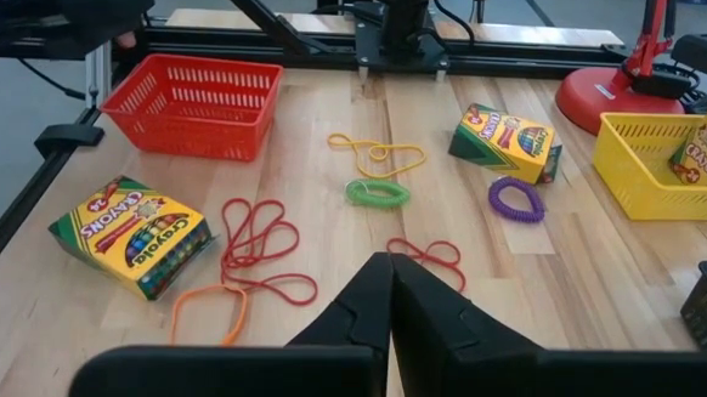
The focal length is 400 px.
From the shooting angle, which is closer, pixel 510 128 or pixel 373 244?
pixel 373 244

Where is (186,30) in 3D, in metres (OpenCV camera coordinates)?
(-0.238, -0.239, 0.562)

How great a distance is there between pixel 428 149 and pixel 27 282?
1.251ft

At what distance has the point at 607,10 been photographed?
295.2 cm

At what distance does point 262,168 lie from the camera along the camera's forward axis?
40.5 centimetres

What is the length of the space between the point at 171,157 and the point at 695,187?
0.491 meters

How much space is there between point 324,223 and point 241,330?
117 mm

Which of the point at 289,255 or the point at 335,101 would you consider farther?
the point at 335,101

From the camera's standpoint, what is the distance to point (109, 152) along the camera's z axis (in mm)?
409

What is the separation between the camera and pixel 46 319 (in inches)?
11.16

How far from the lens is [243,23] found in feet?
2.047

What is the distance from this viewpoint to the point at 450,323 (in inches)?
2.60

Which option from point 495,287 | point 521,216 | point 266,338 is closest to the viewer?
point 266,338

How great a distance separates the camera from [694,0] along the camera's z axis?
3252 mm

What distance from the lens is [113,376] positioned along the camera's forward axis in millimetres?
34

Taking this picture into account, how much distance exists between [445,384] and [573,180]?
16.82 inches

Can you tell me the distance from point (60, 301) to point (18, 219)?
0.108m

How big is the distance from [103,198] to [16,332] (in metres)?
0.112

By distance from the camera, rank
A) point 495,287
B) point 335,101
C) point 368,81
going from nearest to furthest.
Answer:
point 495,287
point 335,101
point 368,81

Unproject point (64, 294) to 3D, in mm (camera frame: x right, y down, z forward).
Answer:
(-219, 73, 297)

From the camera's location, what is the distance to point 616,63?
58.7 centimetres

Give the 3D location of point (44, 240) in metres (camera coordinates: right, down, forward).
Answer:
(-0.259, 0.036, 0.330)

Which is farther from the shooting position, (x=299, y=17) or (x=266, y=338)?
(x=299, y=17)
